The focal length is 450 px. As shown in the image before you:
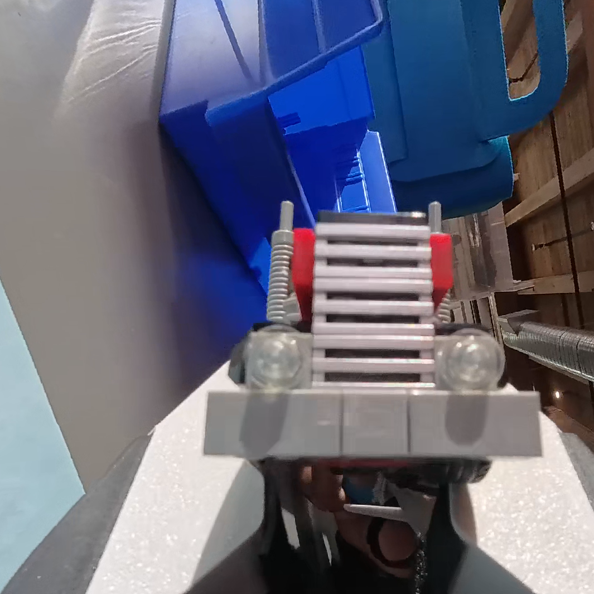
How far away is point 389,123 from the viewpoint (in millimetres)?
568

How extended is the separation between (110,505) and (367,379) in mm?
49

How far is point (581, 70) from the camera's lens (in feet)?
16.575

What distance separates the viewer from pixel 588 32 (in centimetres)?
365.0

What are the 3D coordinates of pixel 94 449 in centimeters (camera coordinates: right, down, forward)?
(-5.1, 4.2, 12.0)

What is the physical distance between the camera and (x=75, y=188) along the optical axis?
152mm

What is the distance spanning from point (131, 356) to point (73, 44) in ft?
0.341

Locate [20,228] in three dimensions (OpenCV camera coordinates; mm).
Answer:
(-64, -13, 124)

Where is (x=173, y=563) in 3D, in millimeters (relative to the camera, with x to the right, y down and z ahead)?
(-18, 40, 64)

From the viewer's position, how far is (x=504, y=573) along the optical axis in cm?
5.5

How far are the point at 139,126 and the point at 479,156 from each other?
45.9 centimetres

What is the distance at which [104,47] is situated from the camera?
19.8cm

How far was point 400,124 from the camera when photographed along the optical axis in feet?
1.858

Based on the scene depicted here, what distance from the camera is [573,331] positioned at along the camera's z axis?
165.10 inches

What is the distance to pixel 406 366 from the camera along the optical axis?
0.233 feet
